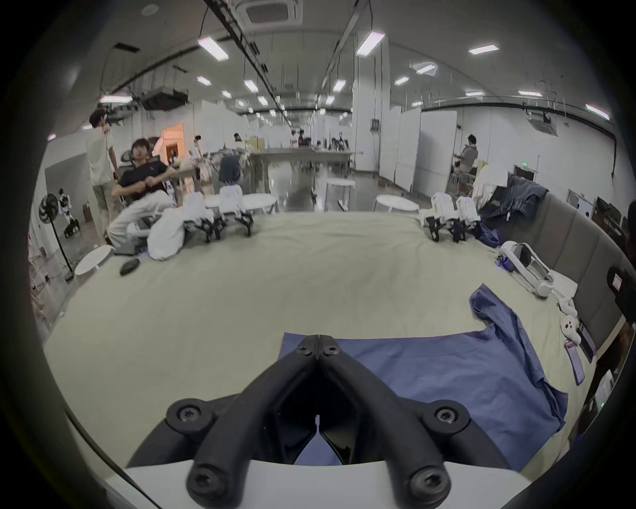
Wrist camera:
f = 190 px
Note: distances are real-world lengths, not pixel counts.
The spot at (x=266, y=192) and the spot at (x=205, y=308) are 7.4 ft apart.
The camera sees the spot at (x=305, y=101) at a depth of 17.8 ft.
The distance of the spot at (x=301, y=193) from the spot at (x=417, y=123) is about 8.8 ft.
